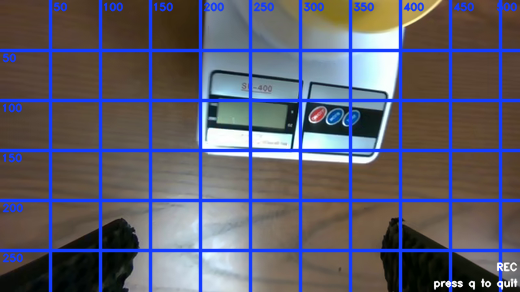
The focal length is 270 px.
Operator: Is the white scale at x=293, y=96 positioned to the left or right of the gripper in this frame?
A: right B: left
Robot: A
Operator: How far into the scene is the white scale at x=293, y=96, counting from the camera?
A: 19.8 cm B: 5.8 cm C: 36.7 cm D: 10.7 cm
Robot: A
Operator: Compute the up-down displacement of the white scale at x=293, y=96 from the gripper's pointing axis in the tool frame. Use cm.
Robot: up 1.8 cm
